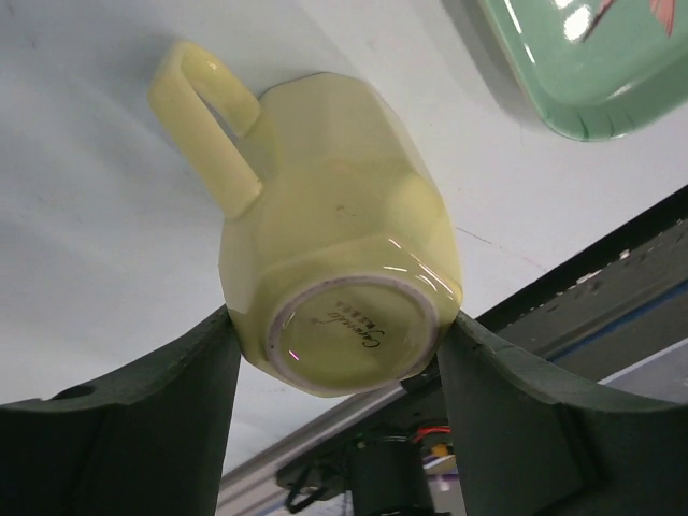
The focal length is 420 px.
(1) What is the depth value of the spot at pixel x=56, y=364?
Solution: 26.4 cm
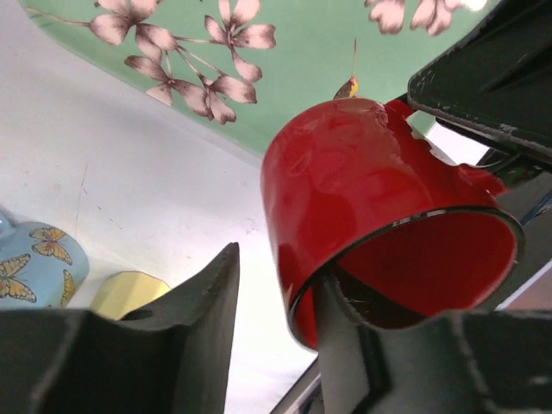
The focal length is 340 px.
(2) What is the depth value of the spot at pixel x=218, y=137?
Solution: 28.3 cm
